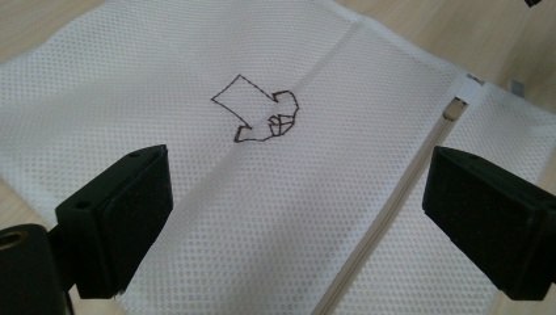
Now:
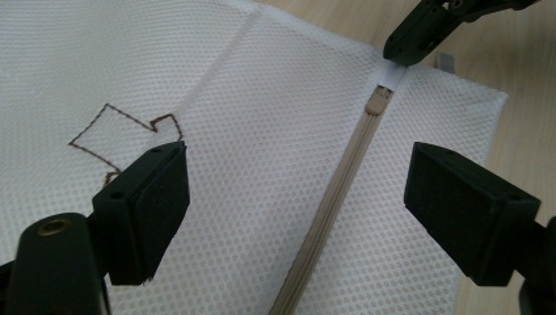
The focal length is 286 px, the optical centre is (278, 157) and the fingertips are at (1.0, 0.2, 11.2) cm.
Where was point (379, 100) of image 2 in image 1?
[455, 108]
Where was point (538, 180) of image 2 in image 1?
out of view
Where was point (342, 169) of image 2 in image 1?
[416, 163]
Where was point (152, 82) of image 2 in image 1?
[275, 63]
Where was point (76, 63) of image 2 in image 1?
[216, 40]
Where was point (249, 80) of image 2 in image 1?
[351, 75]
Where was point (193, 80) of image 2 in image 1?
[305, 68]
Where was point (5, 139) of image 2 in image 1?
[165, 88]
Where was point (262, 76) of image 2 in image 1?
[361, 74]
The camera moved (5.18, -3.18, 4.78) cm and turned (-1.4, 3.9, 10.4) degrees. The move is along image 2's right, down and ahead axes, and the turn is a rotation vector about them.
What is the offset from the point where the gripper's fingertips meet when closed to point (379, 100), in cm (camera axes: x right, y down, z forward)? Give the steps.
Match in image 1: (455, 108)
Lens distortion: small
Corrected for the turn = (455, 108) rotated by (1.4, -3.9, -10.4) degrees = (418, 74)
Parallax in x = 418 - 379 = 39 px
Pixels from centre = 418 - 278 = 140 px
Depth = (focal length · move right - pixels from centre · move ahead) / parallax = (286 · 5.18 - 140 · 4.78) / 39 = (1481.48 - 669.2) / 39 = 812.28 / 39 = 20.8 cm
Right of the camera = (x - centre x) · depth / focal length = (379 - 278) · 20.8 / 286 = 7.3 cm
Down from the camera = (y - centre y) · depth / focal length = (100 - 157) · 20.8 / 286 = -4.1 cm
Offset = (right, down, depth) - fingertips = (7.3, -4.1, 20.8) - (1.0, 0.2, 11.2) = (6.3, -4.3, 9.6) cm
Would closing now pinch that exact spot? no
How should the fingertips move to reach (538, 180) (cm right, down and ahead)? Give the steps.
Match in image 1: out of view, so can't triangulate
Estimated depth ≈ 18.2 cm
Right of the camera ≈ 16.8 cm
Down from the camera ≈ 1.5 cm
Offset = (right, down, depth) - fingertips = (16.8, 1.5, 18.2) - (1.0, 0.2, 11.2) = (15.8, 1.3, 7.0) cm
Would closing now pinch that exact spot? no
